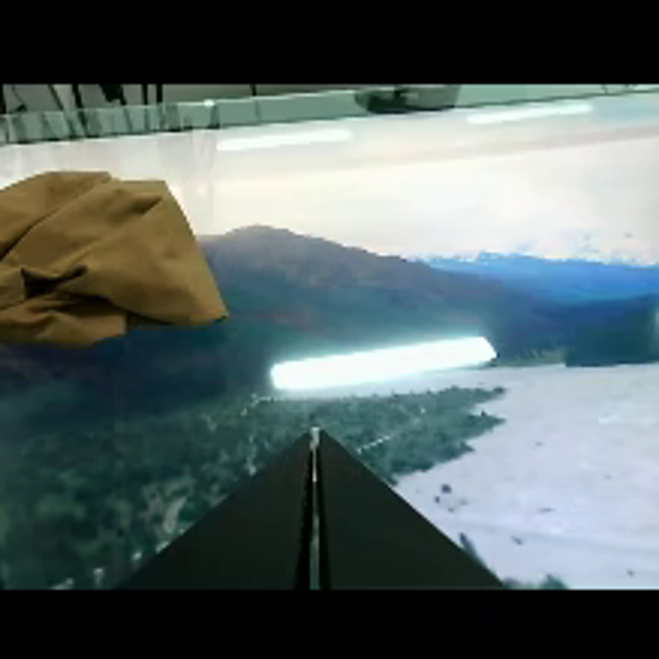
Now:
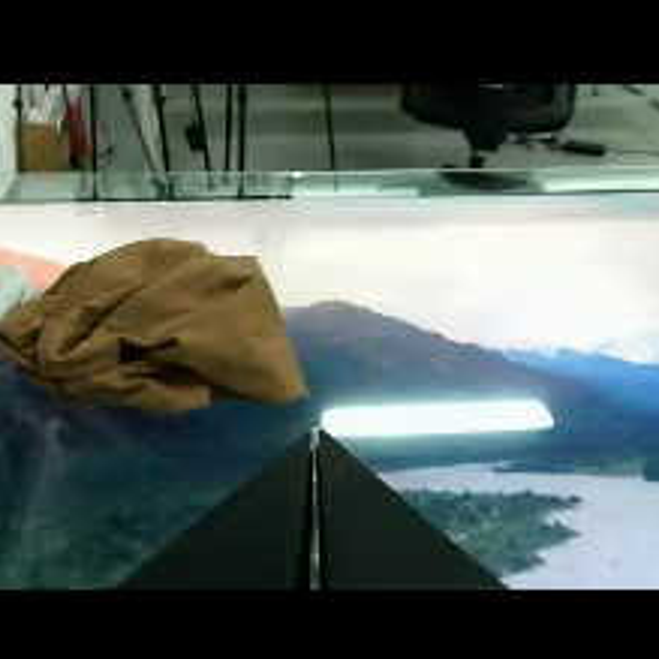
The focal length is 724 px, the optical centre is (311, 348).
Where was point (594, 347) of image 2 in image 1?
[514, 249]
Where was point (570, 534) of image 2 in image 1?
[496, 421]
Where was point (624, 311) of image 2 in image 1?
[542, 213]
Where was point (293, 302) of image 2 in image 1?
[212, 230]
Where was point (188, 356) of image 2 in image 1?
[97, 284]
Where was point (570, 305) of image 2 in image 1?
[489, 212]
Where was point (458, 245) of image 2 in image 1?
[377, 164]
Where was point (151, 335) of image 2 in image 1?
[58, 266]
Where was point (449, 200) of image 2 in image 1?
[366, 122]
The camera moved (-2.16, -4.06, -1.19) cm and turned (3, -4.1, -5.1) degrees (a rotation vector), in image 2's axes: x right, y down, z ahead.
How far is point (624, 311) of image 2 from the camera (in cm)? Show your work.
Match in image 1: (542, 213)
Lens distortion: small
With the camera's turn undone = (542, 213) rotated by (-3, 4.1, 5.1) degrees = (608, 273)
Shift in y = 273 - 311 = -38 px
Pixels from centre = 273 - 348 = -75 px
Depth = (focal length · move down - pixels from centre · move ahead) / shift = (724 · (-4.06) - (-75) · (-1.19)) / (-38) = (-2939.44 - 89.25) / (-38) = -3028.69 / (-38) = 79.7 cm
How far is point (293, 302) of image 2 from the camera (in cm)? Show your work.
Match in image 1: (212, 230)
Lens distortion: small
With the camera's turn undone = (212, 230) rotated by (-3, 4.1, 5.1) degrees = (274, 263)
Shift in y = 263 - 302 = -39 px
Pixels from centre = 263 - 348 = -85 px
Depth = (focal length · move down - pixels from centre · move ahead) / shift = (724 · (-4.06) - (-85) · (-1.19)) / (-39) = (-2939.44 - 101.15) / (-39) = -3040.59 / (-39) = 78.0 cm
